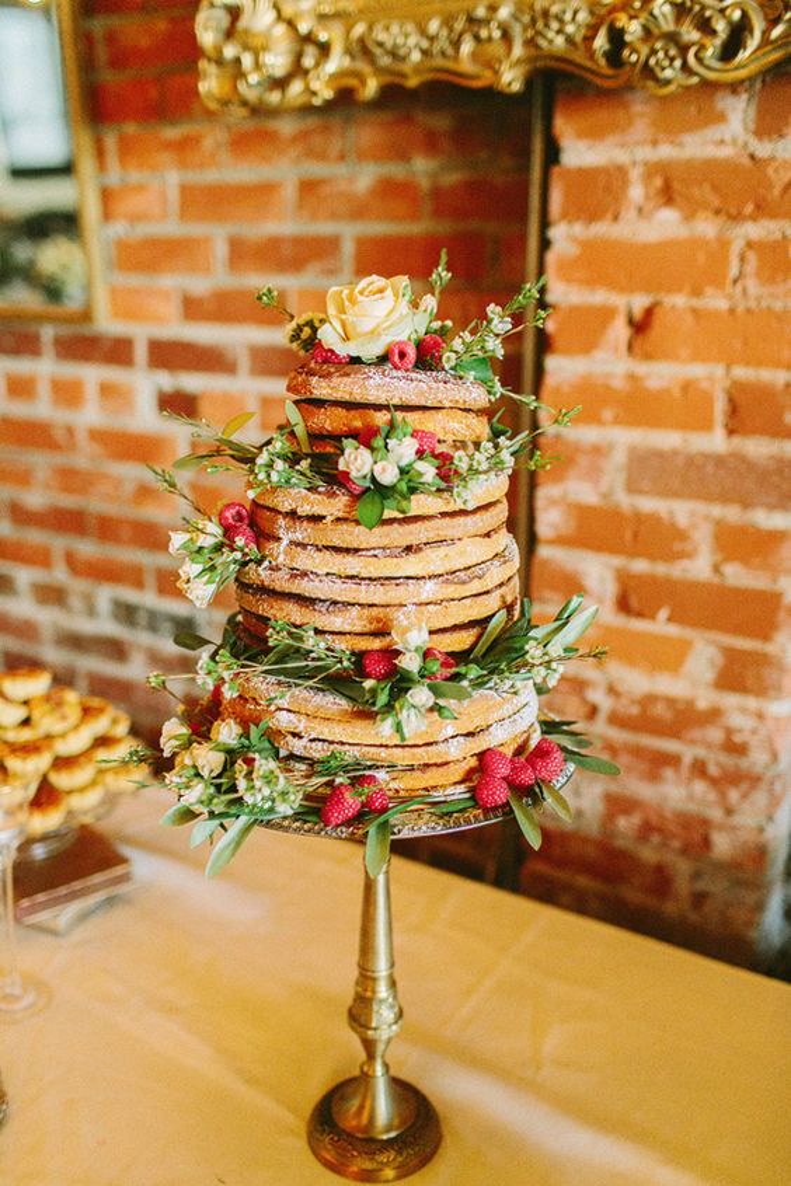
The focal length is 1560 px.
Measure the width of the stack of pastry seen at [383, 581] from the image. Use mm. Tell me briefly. Roughly 174 mm.
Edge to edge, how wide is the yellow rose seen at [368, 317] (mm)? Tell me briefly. Looks like 62 mm.
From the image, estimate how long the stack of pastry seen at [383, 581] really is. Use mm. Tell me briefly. Probably 267 mm.
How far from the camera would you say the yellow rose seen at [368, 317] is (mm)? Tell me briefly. Maybe 973 mm.
